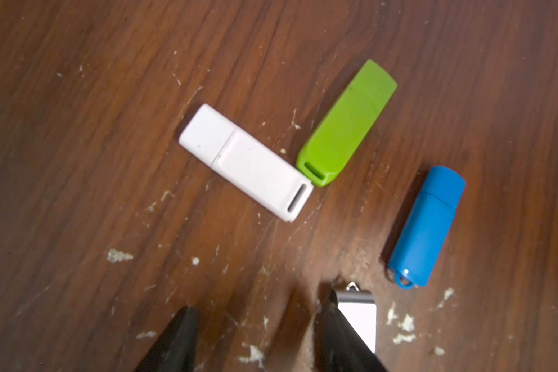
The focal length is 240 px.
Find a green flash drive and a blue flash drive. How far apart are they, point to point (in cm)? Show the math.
Green flash drive: at (345, 124), depth ≈ 10.6 cm
Blue flash drive: at (426, 225), depth ≈ 10.9 cm
Offset in the image plane ≈ 5.6 cm
Depth offset = 10.9 - 10.6 = 0.3 cm
Straight-line distance = sqrt(offset in the image plane^2 + depth offset^2) = sqrt(5.6^2 + 0.3^2) = 5.6 cm
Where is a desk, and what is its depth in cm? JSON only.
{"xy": [64, 90], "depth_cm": 9.8}
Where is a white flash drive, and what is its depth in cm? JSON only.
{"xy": [247, 162], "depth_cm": 9.8}
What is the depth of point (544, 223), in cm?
12.9
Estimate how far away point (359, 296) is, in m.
0.099
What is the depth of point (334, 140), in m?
0.105
